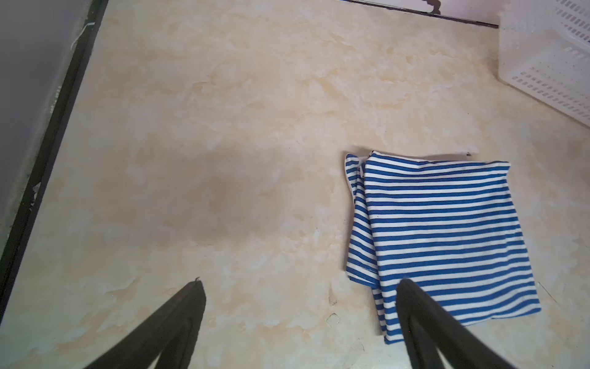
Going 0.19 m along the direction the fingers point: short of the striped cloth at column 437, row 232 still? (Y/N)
N
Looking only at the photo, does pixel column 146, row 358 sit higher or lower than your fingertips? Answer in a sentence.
In the photo, pixel column 146, row 358 appears lower than the fingertips.
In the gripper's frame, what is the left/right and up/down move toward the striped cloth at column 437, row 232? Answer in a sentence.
It's 0.182 m right and 0.091 m down in the gripper's frame.
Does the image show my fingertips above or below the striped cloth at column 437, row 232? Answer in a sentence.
In the image, the fingertips are below the striped cloth at column 437, row 232.
